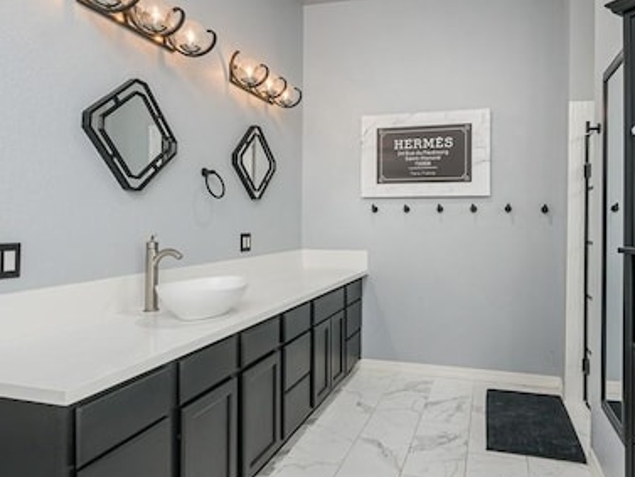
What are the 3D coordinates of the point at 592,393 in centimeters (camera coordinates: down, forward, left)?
(93, 248, -165)

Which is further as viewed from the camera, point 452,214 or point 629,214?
point 452,214

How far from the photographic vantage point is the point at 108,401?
4.34 feet

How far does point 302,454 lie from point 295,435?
0.66 feet

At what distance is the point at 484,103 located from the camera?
3.24 metres

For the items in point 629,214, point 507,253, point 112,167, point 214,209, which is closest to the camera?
point 629,214

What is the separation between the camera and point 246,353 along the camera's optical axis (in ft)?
6.52

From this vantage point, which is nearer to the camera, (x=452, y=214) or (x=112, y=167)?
(x=112, y=167)

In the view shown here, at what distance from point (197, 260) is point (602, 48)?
7.76ft

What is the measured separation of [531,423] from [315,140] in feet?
8.62

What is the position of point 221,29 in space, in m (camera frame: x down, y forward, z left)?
(-1.26, 2.75, 0.55)

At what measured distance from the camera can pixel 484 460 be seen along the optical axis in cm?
225

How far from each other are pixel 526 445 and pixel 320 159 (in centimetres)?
254

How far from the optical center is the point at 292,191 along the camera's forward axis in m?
3.65

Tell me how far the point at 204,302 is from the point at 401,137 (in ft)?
7.22

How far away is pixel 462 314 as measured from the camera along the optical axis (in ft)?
11.0

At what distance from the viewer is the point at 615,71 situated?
1.80 meters

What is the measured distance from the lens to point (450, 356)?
11.2ft

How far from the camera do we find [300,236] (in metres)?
3.81

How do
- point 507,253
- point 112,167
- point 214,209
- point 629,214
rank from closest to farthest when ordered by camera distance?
point 629,214, point 112,167, point 214,209, point 507,253

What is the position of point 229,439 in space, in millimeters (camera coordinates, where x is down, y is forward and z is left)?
(807, 1893, 334)

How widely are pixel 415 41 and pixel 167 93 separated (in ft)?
6.74

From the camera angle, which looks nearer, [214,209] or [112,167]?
[112,167]
